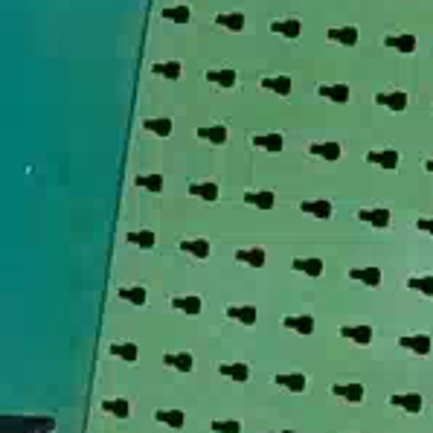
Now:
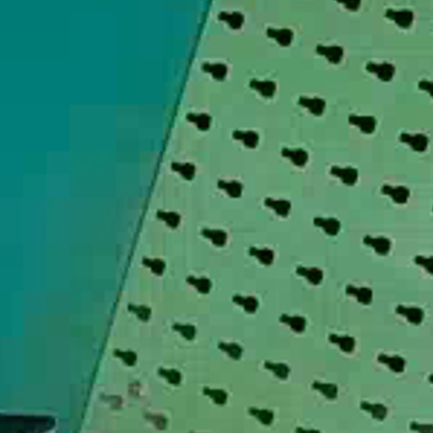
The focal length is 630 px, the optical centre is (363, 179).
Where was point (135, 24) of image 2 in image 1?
[30, 289]
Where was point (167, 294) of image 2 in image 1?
out of view
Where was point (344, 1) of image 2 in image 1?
[257, 197]
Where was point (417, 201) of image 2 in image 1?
[372, 396]
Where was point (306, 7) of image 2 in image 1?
[218, 212]
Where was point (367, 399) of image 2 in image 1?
out of view
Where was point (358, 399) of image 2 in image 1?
out of view
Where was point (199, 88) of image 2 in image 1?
[117, 316]
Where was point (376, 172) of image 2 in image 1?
[323, 373]
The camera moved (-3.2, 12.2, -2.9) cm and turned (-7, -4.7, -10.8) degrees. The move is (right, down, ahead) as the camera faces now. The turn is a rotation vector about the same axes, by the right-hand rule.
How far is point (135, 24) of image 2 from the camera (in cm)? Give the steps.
Same point in image 1: (30, 289)
Lens distortion: small
Without the rotation = (30, 289) rotated by (7, 4.7, 10.8) degrees = (89, 152)
Parallax in y = 152 - 24 = 128 px
Pixels from centre = 152 - 179 = -27 px
Depth = (focal length * move down - pixels from centre * move ahead) / parallax = (630 * 12.2 - (-27) * (-2.9)) / 128 = (7686 - 78.3) / 128 = 7607.7 / 128 = 59.4 cm
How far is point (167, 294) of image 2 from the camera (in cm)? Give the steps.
Same point in image 1: out of view, so can't triangulate
Depth by eye: about 75.6 cm
